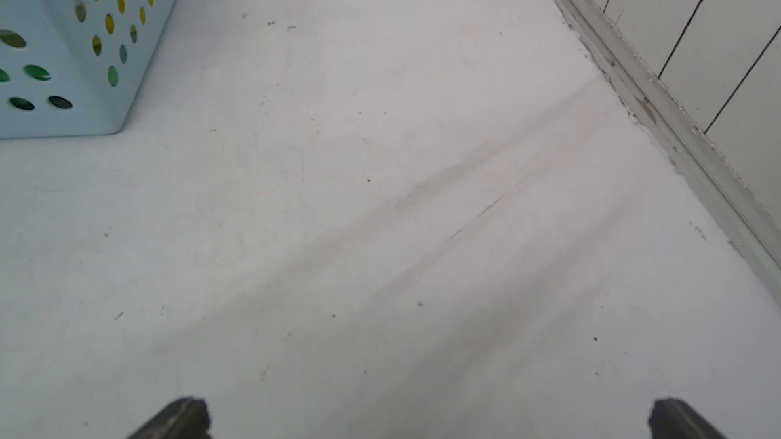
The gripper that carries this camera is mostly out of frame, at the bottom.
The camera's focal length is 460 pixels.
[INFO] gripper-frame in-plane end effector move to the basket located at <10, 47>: left: 15.9 cm, up: 4.8 cm
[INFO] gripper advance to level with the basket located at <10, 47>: 10.7 cm
